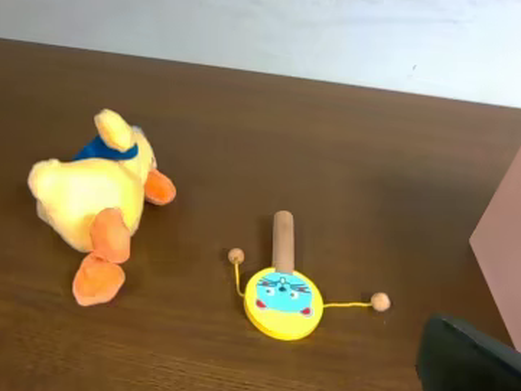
Operator: how far is the toy at column 91, row 189 off the gripper centerline, left or right (meters)? No need to be exact. Format: JSON Count right as positive.
Robot: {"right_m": -0.07}
Operator: What's the range from the camera to the toy at column 91, row 189 (meters)? No need to be exact. Format: JSON
Robot: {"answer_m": 0.31}
